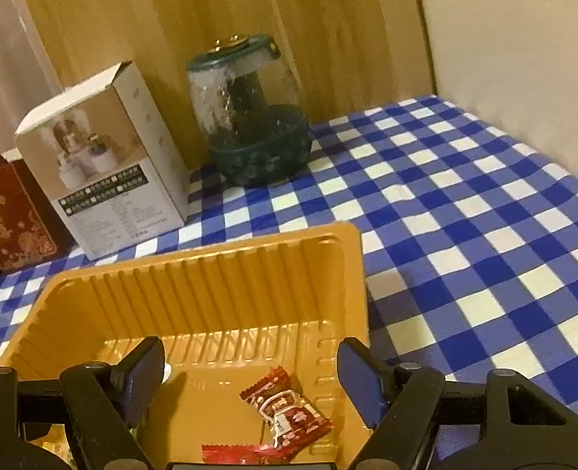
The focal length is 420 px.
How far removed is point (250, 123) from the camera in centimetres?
45.2

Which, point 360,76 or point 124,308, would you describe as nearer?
point 124,308

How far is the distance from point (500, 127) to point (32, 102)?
1.417 metres

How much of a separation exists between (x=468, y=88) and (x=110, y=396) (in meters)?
0.565

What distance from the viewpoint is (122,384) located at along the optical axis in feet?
0.292

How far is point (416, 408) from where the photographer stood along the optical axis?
76 mm

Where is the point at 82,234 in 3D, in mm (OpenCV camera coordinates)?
(-241, -2, 463)

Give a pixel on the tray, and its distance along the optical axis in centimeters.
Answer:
[206,282], 31.4 centimeters

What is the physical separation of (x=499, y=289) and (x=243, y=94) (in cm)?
31.2

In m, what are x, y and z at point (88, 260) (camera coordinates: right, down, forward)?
(-0.244, 0.031, 0.484)

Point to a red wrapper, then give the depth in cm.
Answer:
[247,452], 22.6 cm

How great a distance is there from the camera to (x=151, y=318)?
336 mm

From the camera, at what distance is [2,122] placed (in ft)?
4.066

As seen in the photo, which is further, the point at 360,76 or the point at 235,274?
the point at 360,76

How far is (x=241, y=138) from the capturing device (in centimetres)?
46.0

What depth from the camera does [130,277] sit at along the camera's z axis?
0.324 m

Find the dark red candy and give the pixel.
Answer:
(287, 412)

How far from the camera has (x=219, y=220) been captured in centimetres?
47.1

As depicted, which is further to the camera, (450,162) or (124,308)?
(450,162)
